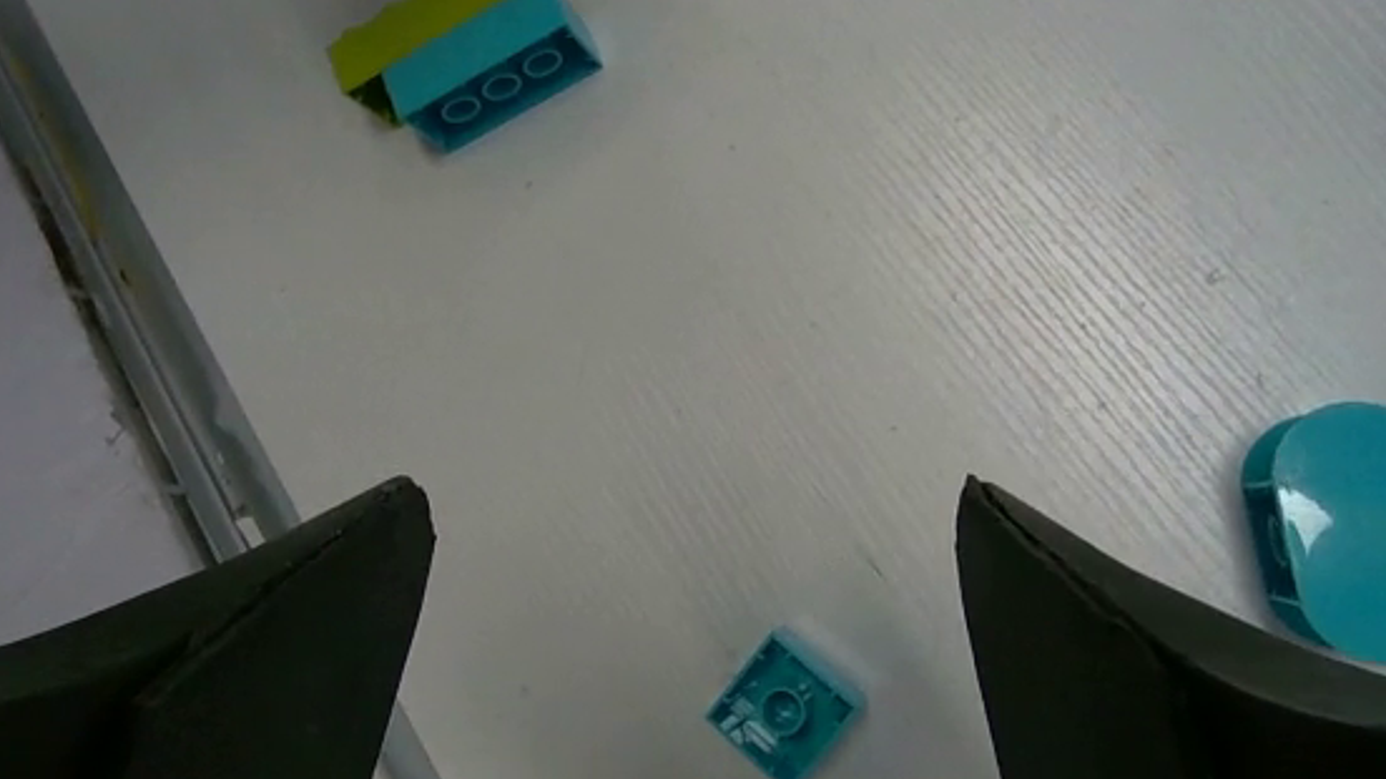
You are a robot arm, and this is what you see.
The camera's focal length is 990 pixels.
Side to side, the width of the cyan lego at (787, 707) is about 3.2 centimetres.
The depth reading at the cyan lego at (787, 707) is 27.6 centimetres.
